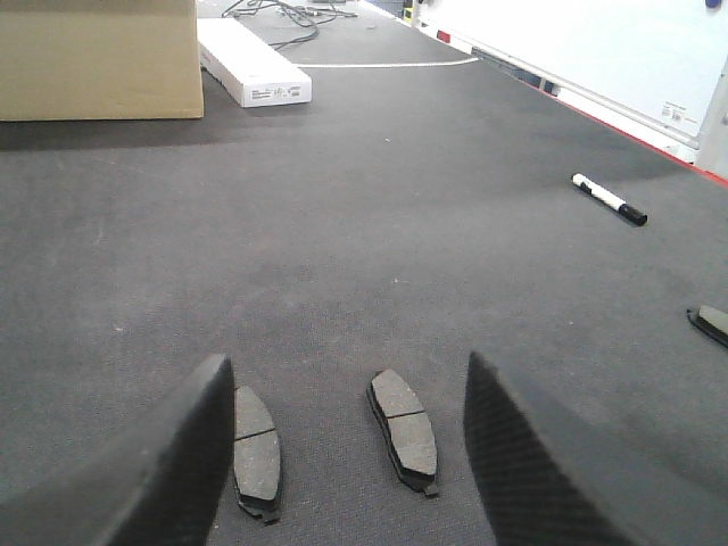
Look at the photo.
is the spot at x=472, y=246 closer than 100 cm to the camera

yes

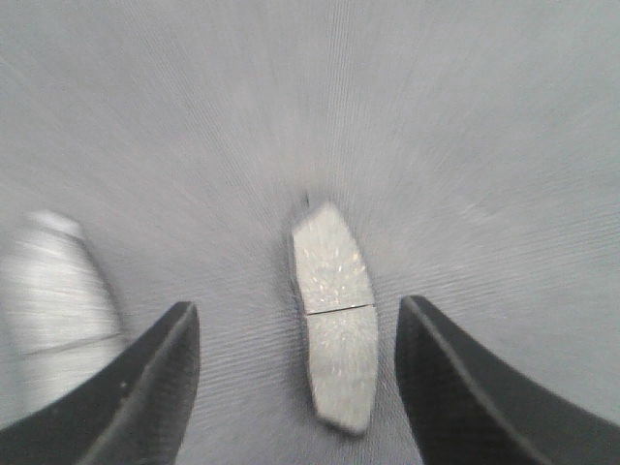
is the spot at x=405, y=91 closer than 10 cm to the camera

no

